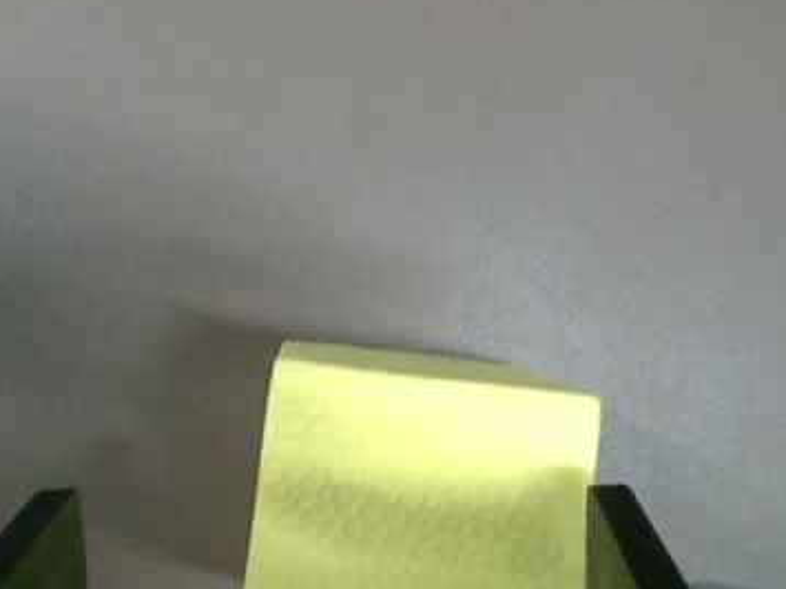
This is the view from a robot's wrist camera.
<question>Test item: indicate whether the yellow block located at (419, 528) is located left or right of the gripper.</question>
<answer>Right for the yellow block located at (419, 528).</answer>
